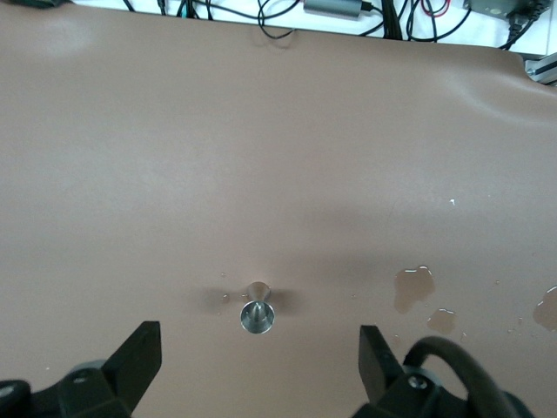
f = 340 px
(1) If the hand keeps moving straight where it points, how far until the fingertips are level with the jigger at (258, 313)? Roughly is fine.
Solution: 31 cm along the approach axis.
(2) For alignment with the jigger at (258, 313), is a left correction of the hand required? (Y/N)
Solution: Y
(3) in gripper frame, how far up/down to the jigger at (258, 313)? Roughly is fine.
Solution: Move the gripper 11 cm down.
